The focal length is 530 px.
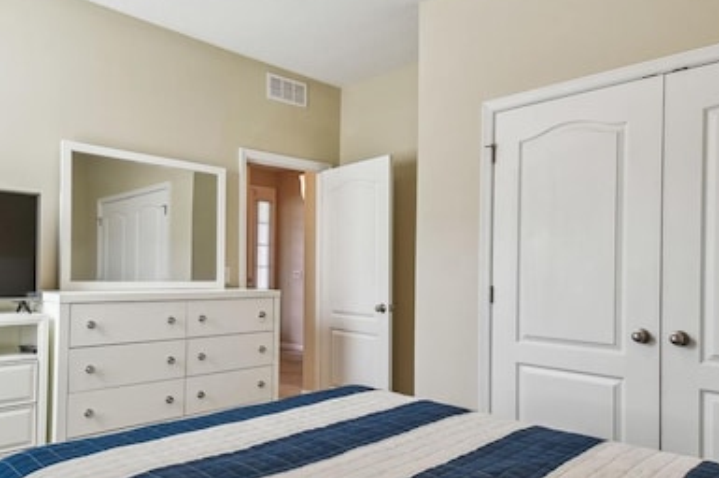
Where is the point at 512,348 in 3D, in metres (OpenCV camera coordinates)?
(0.75, 0.56, 2.74)

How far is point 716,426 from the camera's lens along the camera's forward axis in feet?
7.20

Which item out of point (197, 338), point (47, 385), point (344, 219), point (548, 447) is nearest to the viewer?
point (548, 447)

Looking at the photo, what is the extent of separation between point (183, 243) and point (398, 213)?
163 centimetres

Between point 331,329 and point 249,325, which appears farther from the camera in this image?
point 331,329

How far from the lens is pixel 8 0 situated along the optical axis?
9.05ft

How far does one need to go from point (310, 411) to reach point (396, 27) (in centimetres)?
271

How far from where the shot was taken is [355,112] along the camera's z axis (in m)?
4.57

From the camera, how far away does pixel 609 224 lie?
2.50 meters

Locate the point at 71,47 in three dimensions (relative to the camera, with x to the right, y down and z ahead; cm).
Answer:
(-167, -110, 300)

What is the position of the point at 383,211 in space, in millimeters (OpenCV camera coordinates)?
(154, -181, 3852)

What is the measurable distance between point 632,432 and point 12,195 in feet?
10.2

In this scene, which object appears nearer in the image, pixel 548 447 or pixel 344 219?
pixel 548 447

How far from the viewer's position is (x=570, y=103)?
104 inches

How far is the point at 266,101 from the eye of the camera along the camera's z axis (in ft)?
13.4

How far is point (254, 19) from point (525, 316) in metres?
2.37

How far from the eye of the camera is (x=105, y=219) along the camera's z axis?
305 cm

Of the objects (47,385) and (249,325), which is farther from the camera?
(249,325)

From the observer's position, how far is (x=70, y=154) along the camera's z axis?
291 cm

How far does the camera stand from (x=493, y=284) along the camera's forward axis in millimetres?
2836

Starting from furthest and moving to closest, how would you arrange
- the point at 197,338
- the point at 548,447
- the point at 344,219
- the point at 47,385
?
the point at 344,219
the point at 197,338
the point at 47,385
the point at 548,447

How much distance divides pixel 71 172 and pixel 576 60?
266 centimetres

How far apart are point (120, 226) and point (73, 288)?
47 centimetres
